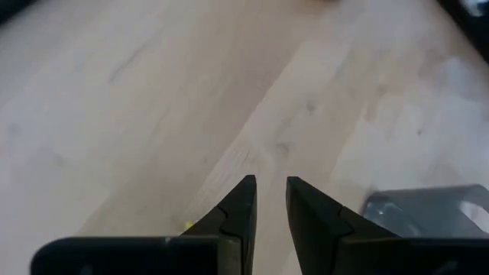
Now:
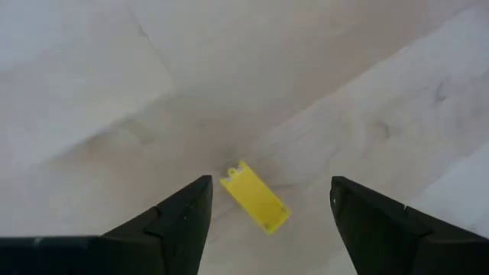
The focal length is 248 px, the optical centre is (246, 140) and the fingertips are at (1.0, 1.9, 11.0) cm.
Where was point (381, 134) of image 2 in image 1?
[283, 151]
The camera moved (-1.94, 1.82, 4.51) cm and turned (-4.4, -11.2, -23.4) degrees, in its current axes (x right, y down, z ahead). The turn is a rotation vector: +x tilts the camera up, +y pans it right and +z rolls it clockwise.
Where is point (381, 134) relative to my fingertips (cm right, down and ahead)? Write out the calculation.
Match in image 1: (283, 151)
Lens distortion: small
Corrected for the turn = (283, 151) rotated by (4.4, 11.2, 23.4) degrees = (329, 157)
Parallax in x = 329 - 381 = -52 px
Pixels from centre = 329 - 246 = 83 px
Depth = (focal length * move right - pixels from centre * move ahead) / parallax = (248 * (-1.94) - 83 * 4.51) / (-52) = (-481.12 - 374.33) / (-52) = -855.45 / (-52) = 16.5 cm
Right of the camera = (x - centre x) * depth / focal length = (381 - 246) * 16.5 / 248 = 9.0 cm
Down from the camera = (y - centre y) * depth / focal length = (134 - 140) * 16.5 / 248 = -0.4 cm
From the fingertips = (right, down, depth) - fingertips = (9.0, -0.4, 16.5) - (1.0, 1.9, 11.0) = (8.0, -2.3, 5.5) cm
If I closed now, would that point be between the fingertips? no
